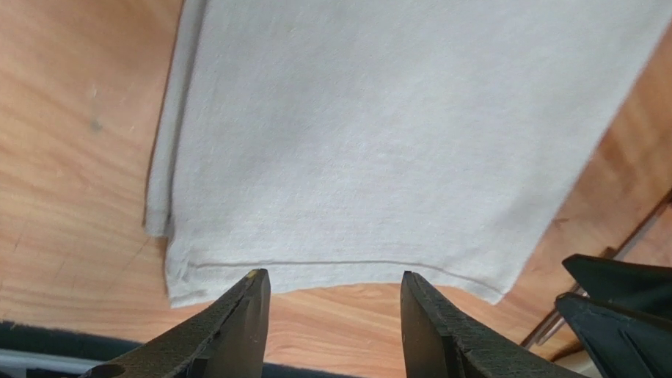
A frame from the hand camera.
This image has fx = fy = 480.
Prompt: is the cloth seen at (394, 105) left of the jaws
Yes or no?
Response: No

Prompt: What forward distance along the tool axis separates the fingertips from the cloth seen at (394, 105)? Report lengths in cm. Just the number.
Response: 12.1

